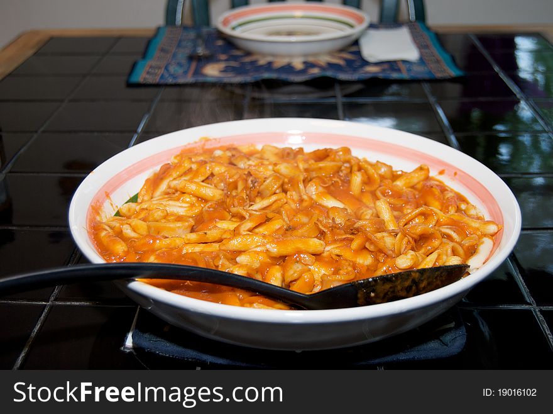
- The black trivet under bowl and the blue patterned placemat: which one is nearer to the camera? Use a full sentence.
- When the black trivet under bowl and the blue patterned placemat are compared by distance to the camera, the closer is the black trivet under bowl.
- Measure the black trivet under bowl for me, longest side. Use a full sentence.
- The longest visible dimension of the black trivet under bowl is 249 mm.
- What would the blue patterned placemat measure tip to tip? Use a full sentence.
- The actual length of the blue patterned placemat is close to 448 mm.
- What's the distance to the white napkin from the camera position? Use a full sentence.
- Seen from the camera, the white napkin lies at a depth of 1262 mm.
